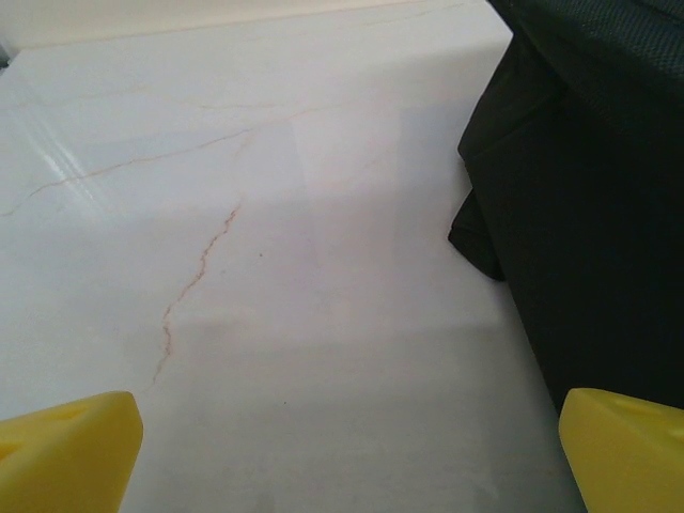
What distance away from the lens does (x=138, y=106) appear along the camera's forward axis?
0.297 metres

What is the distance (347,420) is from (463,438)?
0.041 metres

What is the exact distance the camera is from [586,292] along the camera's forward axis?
0.126m

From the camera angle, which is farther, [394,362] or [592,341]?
[394,362]

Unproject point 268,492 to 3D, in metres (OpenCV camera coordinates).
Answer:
(-0.025, 0.080, 0.139)

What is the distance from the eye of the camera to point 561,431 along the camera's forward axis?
0.095m

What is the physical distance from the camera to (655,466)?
67 mm

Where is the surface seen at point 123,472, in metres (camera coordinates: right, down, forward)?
(-0.047, 0.047, 0.089)

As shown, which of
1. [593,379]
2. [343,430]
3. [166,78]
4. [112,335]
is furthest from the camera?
[166,78]

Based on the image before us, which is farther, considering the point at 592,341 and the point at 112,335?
the point at 112,335

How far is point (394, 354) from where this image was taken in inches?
6.53

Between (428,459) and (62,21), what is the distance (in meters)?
0.459

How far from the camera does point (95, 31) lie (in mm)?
380

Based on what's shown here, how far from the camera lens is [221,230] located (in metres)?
0.215

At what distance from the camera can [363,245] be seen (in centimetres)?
20.1

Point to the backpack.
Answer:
(599, 182)

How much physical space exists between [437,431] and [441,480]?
16mm

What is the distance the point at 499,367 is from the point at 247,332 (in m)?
0.102
